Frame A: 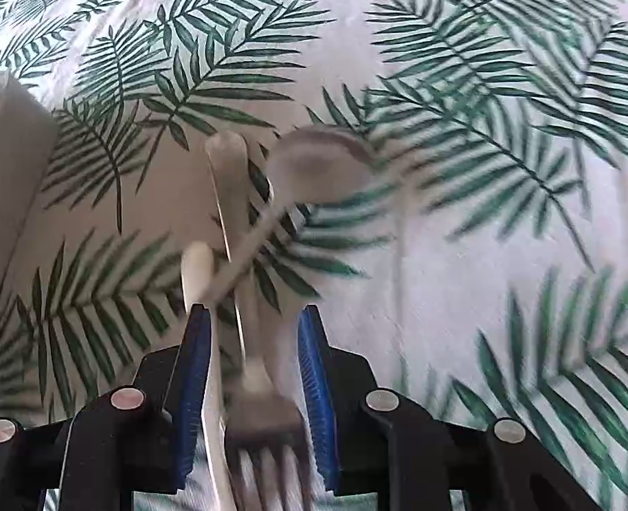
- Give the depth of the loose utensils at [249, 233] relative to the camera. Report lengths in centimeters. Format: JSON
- {"value_cm": 16.8}
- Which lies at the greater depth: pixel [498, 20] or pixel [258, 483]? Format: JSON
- {"value": "pixel [498, 20]"}
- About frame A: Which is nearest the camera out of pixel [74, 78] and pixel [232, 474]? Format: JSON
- {"value": "pixel [232, 474]"}
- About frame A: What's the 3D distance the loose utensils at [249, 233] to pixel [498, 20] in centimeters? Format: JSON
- {"value_cm": 18.0}
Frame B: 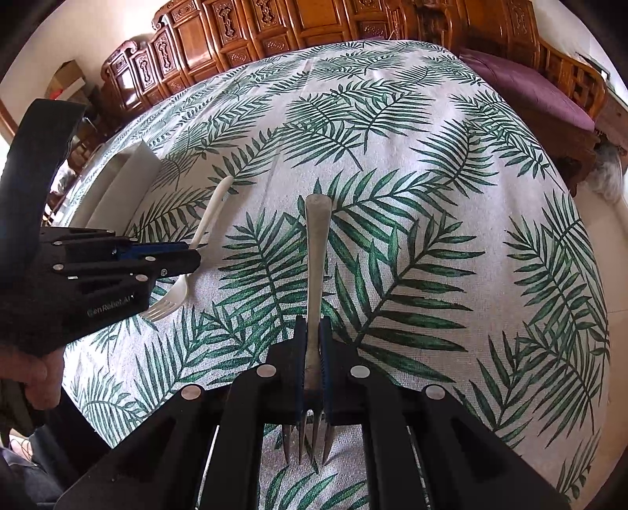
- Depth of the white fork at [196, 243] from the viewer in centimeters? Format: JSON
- {"value_cm": 18.4}
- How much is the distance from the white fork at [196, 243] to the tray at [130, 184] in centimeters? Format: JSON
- {"value_cm": 16.9}
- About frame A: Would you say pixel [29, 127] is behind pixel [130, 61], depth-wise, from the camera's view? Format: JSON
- {"value": false}
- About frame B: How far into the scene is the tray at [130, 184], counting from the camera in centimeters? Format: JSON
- {"value_cm": 23.2}
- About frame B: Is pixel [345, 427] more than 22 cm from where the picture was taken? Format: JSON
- {"value": false}
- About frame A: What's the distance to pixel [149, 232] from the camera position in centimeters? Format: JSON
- {"value_cm": 18.1}
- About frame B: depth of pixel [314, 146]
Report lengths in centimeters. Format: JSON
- {"value_cm": 20.9}
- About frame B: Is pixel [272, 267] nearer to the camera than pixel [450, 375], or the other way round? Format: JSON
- {"value": "pixel [450, 375]"}
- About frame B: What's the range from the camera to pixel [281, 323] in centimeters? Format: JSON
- {"value_cm": 14.0}
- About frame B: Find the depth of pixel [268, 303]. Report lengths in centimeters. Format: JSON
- {"value_cm": 14.7}
